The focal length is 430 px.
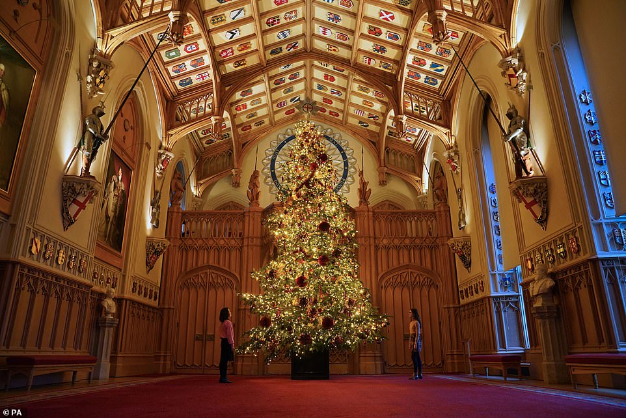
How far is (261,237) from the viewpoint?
14984 mm

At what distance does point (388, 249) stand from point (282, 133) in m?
7.94

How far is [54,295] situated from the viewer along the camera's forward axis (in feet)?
26.7

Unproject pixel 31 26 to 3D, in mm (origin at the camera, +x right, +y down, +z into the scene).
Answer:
(-4946, -3208, 7547)

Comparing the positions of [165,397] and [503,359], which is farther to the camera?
[503,359]

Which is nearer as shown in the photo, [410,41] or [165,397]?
[165,397]

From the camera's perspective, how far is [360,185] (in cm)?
1612

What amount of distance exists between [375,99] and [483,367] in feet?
34.4

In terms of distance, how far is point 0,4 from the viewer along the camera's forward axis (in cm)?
676

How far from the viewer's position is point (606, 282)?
6.72m

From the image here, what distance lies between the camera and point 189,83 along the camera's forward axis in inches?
579

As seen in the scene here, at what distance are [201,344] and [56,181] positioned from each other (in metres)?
7.78

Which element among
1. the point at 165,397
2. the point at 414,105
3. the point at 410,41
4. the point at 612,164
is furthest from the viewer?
the point at 414,105

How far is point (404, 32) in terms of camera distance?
13.1 metres

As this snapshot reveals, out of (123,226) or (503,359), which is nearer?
(503,359)

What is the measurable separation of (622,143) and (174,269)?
12785 mm

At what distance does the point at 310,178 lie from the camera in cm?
1048

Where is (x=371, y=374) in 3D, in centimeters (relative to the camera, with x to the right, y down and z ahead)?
(183, 512, 1334)

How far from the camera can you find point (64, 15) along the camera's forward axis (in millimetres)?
8234

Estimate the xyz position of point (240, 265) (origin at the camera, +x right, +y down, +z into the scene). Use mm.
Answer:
(-2490, 1954, 14734)

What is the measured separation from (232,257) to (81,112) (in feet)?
24.1

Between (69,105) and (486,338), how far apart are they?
11.2 meters

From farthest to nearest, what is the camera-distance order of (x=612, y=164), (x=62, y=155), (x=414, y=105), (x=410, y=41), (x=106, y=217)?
(x=414, y=105) > (x=410, y=41) > (x=106, y=217) > (x=62, y=155) > (x=612, y=164)
